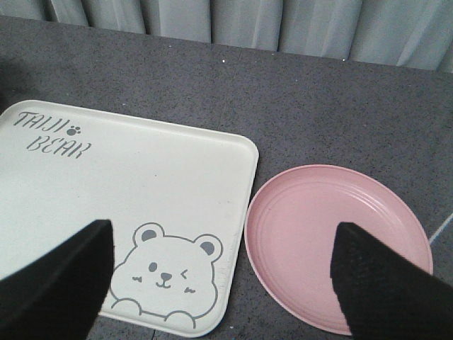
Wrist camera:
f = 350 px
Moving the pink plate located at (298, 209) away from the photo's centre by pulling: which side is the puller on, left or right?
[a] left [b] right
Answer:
[b] right
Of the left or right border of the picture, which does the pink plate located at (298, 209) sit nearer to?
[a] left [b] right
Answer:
[b] right
